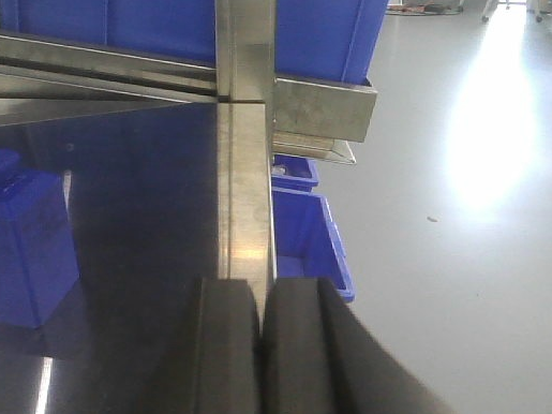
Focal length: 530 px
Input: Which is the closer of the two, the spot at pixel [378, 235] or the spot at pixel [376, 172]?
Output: spot at pixel [378, 235]
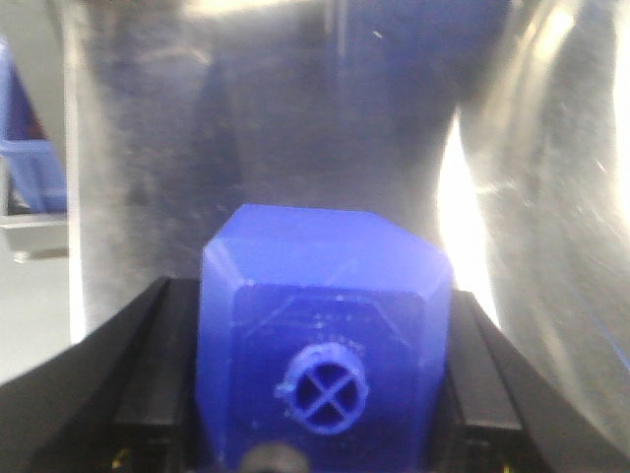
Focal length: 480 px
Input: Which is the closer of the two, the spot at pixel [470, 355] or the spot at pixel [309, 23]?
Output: spot at pixel [470, 355]
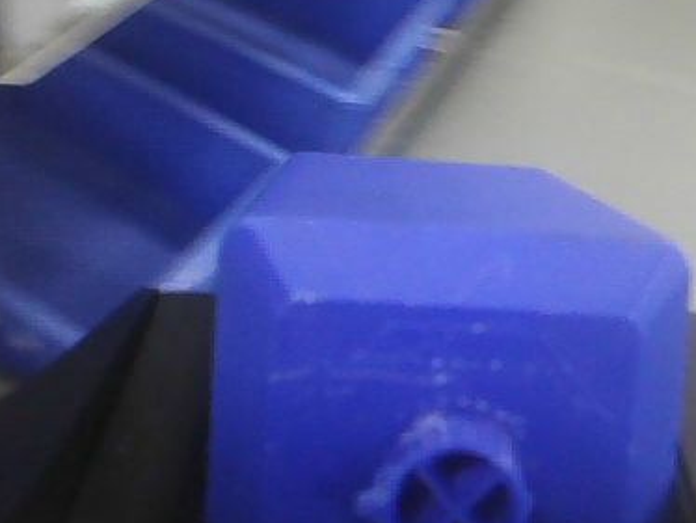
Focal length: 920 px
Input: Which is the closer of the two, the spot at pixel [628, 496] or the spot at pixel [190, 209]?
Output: spot at pixel [628, 496]
